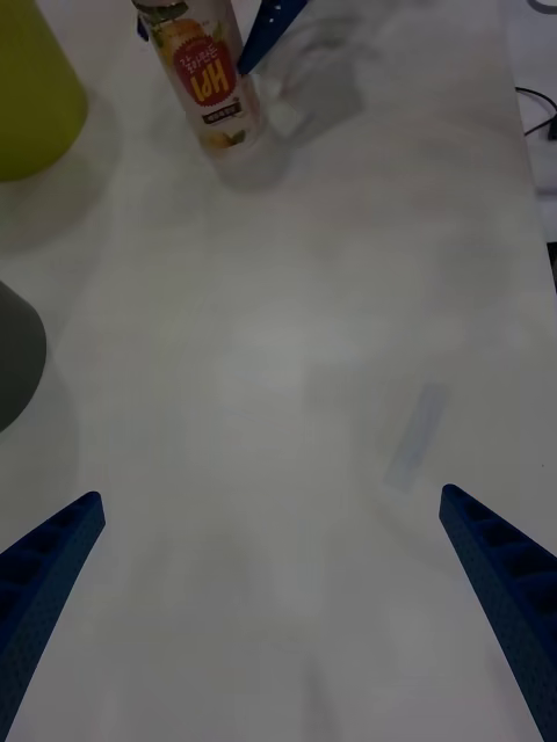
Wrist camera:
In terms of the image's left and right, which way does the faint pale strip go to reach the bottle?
left
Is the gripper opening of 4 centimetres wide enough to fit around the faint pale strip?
yes
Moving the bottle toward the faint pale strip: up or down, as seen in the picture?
down
